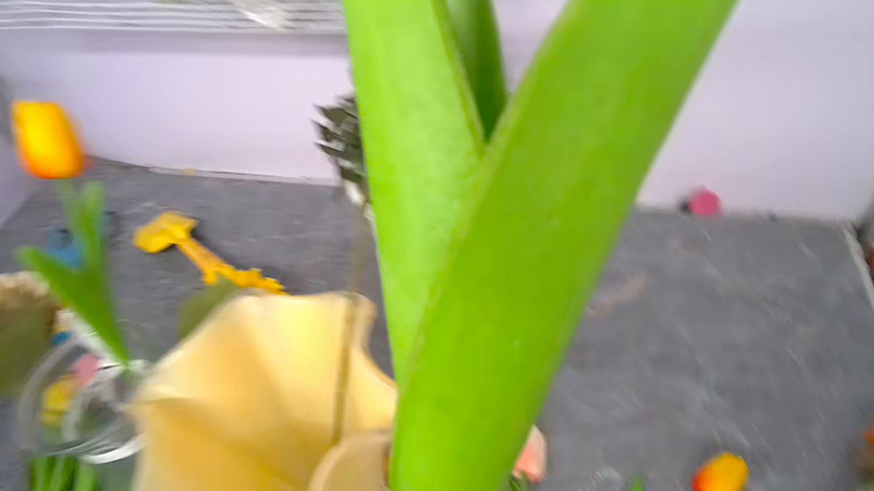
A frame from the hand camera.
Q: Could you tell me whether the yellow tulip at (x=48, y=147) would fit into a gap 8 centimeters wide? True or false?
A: true
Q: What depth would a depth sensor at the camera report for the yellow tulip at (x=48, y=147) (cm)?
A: 30.5 centimeters
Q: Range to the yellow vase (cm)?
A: 30.9 centimeters
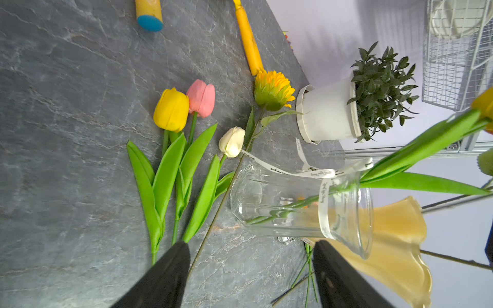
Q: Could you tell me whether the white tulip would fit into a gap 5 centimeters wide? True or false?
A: true
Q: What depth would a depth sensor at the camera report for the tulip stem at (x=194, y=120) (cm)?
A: 22.4 centimeters
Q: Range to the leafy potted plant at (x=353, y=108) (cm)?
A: 36.9 centimeters
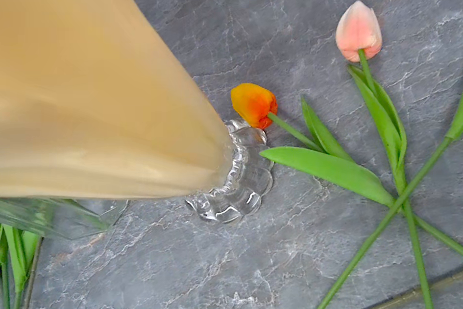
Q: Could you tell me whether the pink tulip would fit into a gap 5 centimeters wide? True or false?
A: true
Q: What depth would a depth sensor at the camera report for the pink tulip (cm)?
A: 25.8 centimeters
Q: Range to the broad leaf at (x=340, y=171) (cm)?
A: 24.9 centimeters
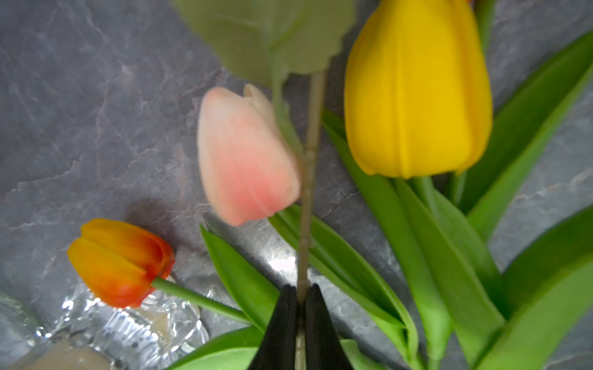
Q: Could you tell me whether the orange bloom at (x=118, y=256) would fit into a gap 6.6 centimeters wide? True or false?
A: true
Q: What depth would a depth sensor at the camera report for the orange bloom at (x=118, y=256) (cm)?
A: 9.2 centimeters
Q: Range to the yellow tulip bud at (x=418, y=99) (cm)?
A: 4.7 centimeters
